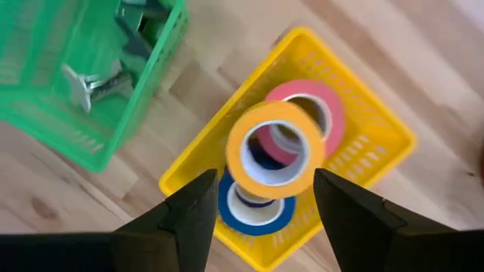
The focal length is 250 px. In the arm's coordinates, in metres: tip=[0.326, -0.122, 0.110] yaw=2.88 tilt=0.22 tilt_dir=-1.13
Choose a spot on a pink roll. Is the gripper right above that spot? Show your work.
Pink roll: at (329, 106)
Going straight down, the gripper lands at: (274, 144)
Error right in the image ≈ 0.035 m
Error up in the image ≈ 0.027 m
Image right, in the arm's axes = (cos(yaw), sin(yaw)) = (cos(2.88), sin(2.88)) = (-0.966, 0.259)
Image up, in the arm's axes = (-sin(yaw), cos(yaw)) = (-0.259, -0.966)
Move = error right × image right + error up × image up = 0.035 × (-0.966, 0.259) + 0.027 × (-0.259, -0.966) = (-0.041, -0.017) m
Goal = tip + move = (0.326, -0.122) + (-0.041, -0.017) = (0.285, -0.139) m
Length of the move = √((-0.041)² + (-0.017)²) = 0.044 m
Lined up (within 0.02 m)? 0.044 ≥ 0.02, so no
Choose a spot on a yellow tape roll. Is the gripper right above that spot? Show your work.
Yellow tape roll: at (276, 147)
Going straight down, the gripper lands at: (274, 144)
Error right in the image ≈ 0.001 m
Error up in the image ≈ -0.003 m
Image right, in the arm's axes = (cos(yaw), sin(yaw)) = (cos(2.88), sin(2.88)) = (-0.966, 0.259)
Image up, in the arm's axes = (-sin(yaw), cos(yaw)) = (-0.259, -0.966)
Move = error right × image right + error up × image up = 0.001 × (-0.966, 0.259) + (-0.003) × (-0.259, -0.966) = (0.000, 0.003) m
Goal = tip + move = (0.326, -0.122) + (0.000, 0.003) = (0.326, -0.119) m
Length of the move = √(0.000² + 0.003²) = 0.003 m
Lined up (within 0.02 m)? 0.003 < 0.02, so yes
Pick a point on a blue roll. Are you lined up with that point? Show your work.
Blue roll: at (253, 211)
Going straight down, the gripper lands at: (274, 144)
Error right in the image ≈ -0.017 m
Error up in the image ≈ -0.060 m
Image right, in the arm's axes = (cos(yaw), sin(yaw)) = (cos(2.88), sin(2.88)) = (-0.966, 0.259)
Image up, in the arm's axes = (-sin(yaw), cos(yaw)) = (-0.259, -0.966)
Move = error right × image right + error up × image up = -0.017 × (-0.966, 0.259) + (-0.060) × (-0.259, -0.966) = (0.032, 0.054) m
Goal = tip + move = (0.326, -0.122) + (0.032, 0.054) = (0.358, -0.068) m
Length of the move = √(0.032² + 0.054²) = 0.063 m
Lined up (within 0.02 m)? 0.063 ≥ 0.02, so no
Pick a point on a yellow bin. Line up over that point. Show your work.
Yellow bin: at (363, 152)
Going straight down, the gripper lands at: (274, 144)
Error right in the image ≈ 0.069 m
Error up in the image ≈ -0.010 m
Image right, in the arm's axes = (cos(yaw), sin(yaw)) = (cos(2.88), sin(2.88)) = (-0.966, 0.259)
Image up, in the arm's axes = (-sin(yaw), cos(yaw)) = (-0.259, -0.966)
Move = error right × image right + error up × image up = 0.069 × (-0.966, 0.259) + (-0.010) × (-0.259, -0.966) = (-0.064, 0.028) m
Goal = tip + move = (0.326, -0.122) + (-0.064, 0.028) = (0.262, -0.094) m
Length of the move = √((-0.064)² + 0.028²) = 0.070 m
Lined up before moving (within 0.02 m)? 0.070 ≥ 0.02, so no
